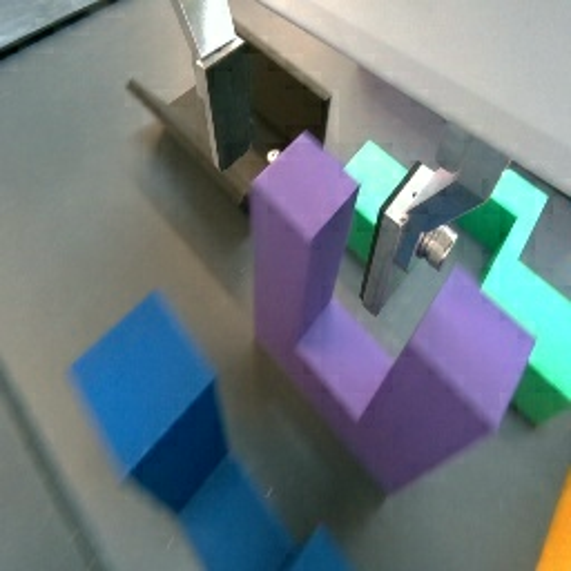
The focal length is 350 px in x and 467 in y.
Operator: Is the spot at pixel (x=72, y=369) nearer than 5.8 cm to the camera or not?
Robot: No
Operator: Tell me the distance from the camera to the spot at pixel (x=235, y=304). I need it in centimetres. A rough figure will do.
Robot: 22 cm
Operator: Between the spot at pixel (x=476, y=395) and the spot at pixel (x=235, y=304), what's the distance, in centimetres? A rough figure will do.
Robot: 15 cm
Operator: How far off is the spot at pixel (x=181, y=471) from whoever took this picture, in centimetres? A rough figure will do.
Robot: 12 cm
